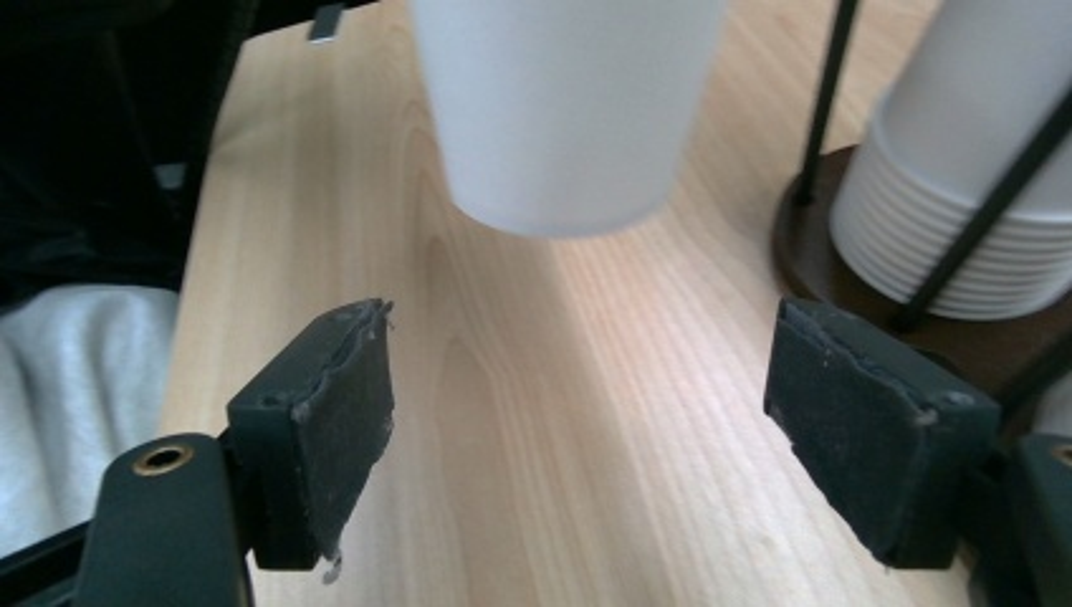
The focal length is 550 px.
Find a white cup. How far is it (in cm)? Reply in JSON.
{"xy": [565, 79], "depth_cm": 8.9}
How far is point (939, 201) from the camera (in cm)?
15.5
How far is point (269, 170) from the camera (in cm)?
30.6
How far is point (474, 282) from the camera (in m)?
0.24
